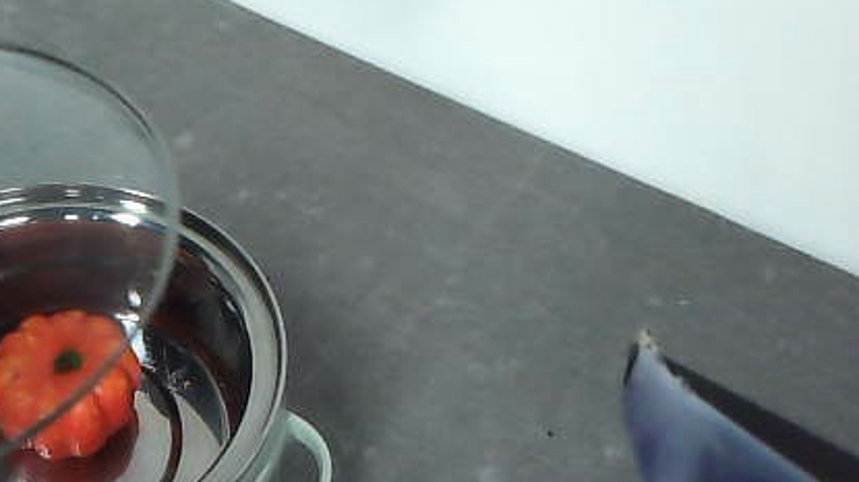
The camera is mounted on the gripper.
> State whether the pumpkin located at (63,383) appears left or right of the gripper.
Left
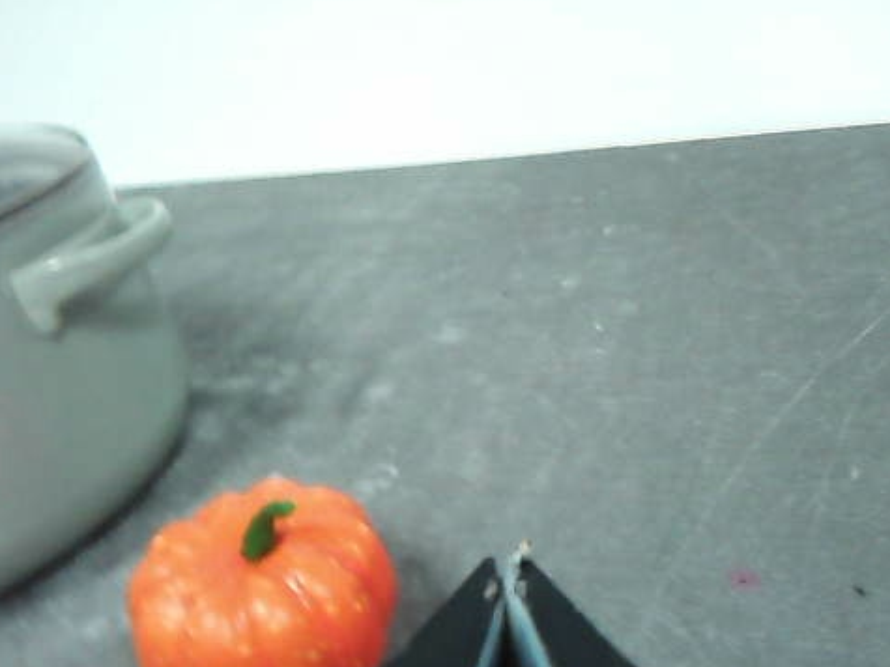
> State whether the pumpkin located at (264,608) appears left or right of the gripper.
Left
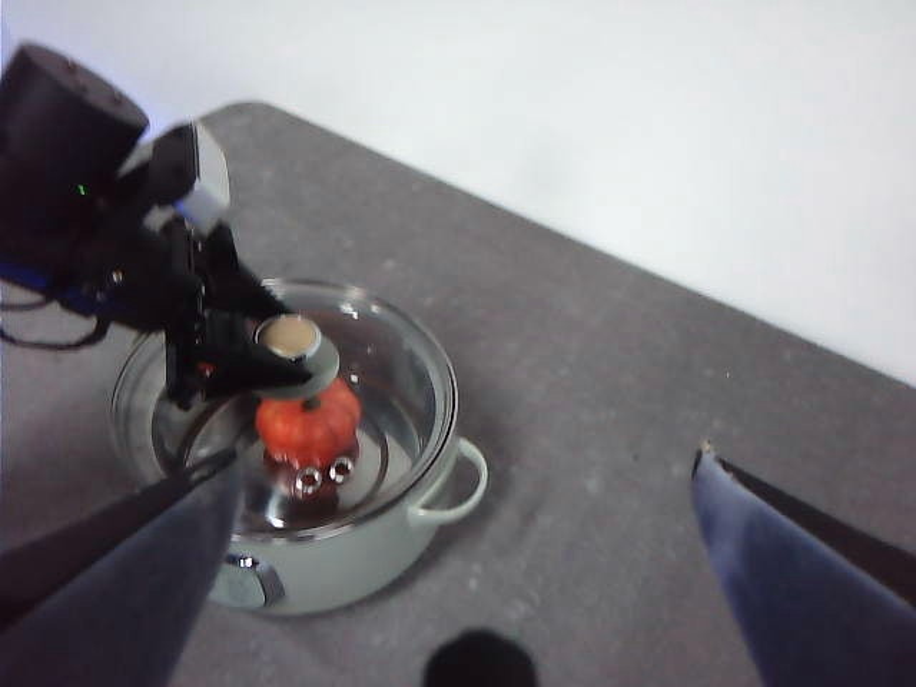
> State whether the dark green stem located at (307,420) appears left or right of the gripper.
Left
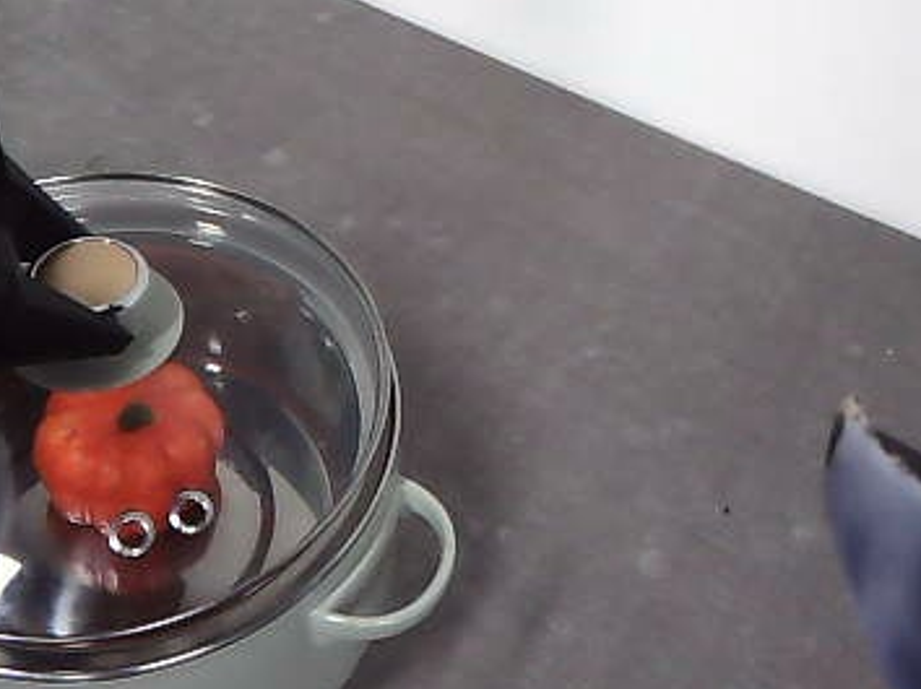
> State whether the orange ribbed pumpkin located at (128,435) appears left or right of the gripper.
Left
